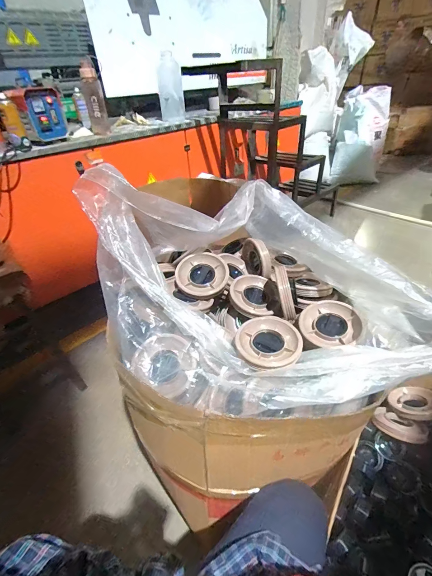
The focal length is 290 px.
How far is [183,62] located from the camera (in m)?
1.70

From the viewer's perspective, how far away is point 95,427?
1.10 meters

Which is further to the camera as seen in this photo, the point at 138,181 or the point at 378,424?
the point at 138,181

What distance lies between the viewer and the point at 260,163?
2.04 m

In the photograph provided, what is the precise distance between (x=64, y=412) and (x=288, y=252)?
1.09 metres

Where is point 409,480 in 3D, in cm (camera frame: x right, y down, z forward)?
(45.2, 45.0, 68.3)

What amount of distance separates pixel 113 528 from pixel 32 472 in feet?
1.55

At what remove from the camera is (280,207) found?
0.71m

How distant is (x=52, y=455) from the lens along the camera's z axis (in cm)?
113.7

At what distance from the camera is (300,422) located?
1.470 feet

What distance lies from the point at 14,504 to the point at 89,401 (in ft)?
1.34

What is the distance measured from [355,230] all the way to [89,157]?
2081 mm

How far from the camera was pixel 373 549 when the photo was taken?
1.926 ft

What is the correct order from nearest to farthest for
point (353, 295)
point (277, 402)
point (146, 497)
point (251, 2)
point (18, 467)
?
point (277, 402), point (353, 295), point (146, 497), point (18, 467), point (251, 2)

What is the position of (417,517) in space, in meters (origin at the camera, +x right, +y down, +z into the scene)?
(0.435, 0.496, 0.629)

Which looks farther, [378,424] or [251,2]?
[251,2]

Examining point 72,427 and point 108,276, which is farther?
point 72,427

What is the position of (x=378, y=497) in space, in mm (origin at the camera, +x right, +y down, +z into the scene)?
(369, 473, 661)

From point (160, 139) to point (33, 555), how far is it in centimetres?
160.6

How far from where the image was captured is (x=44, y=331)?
5.187 ft

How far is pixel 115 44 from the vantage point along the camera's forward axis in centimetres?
141.0

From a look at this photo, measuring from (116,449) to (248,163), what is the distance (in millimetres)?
1823

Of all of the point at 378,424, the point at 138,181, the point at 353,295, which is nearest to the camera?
the point at 353,295
